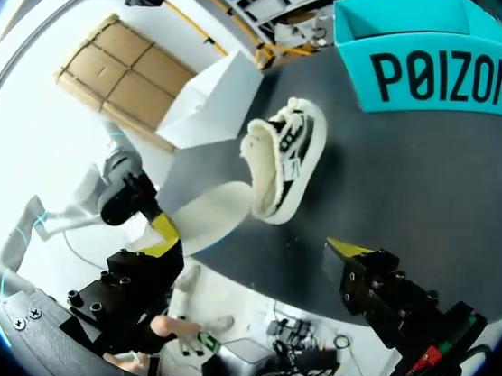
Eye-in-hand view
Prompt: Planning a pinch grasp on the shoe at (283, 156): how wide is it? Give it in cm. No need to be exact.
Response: approx. 14 cm

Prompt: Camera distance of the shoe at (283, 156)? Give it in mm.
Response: approx. 293 mm

